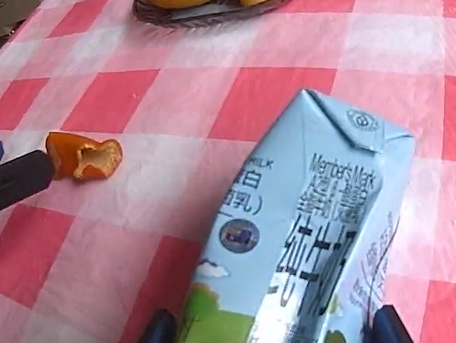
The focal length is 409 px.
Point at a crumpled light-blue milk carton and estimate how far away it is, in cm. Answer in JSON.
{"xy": [289, 303], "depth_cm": 9.5}
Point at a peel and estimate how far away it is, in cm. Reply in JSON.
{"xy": [86, 162], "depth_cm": 19.7}
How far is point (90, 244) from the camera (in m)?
0.182
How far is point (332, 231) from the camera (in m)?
0.103
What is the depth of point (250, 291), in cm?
9.6
